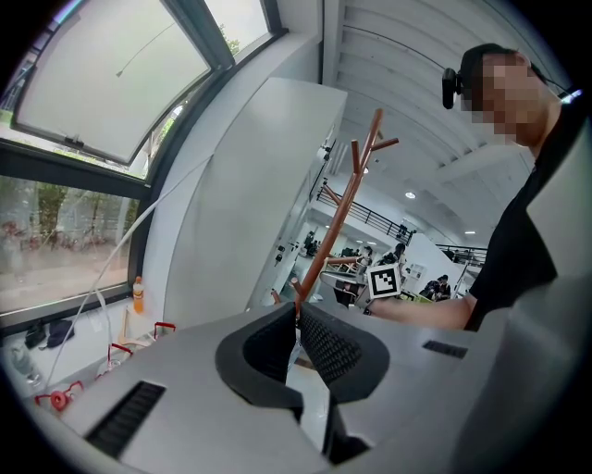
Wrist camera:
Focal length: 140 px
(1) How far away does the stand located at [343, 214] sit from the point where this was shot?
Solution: 39.3 cm
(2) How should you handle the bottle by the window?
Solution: Grip it gently around the middle and keep it upright so it doesn't spill or get crushed.
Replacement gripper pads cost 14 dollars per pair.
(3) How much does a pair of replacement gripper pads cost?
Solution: A pair of replacement gripper pads costs 14 dollars.
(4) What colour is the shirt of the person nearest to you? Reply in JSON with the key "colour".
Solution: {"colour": "black"}
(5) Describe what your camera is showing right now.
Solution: A fisheye view past my dark gripper jaws shows a brown branching stand, a person in a dark shirt and cap on the right, windows on the left, and a large white room with other people in the background.
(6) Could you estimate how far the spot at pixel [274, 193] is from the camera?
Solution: 47.9 cm
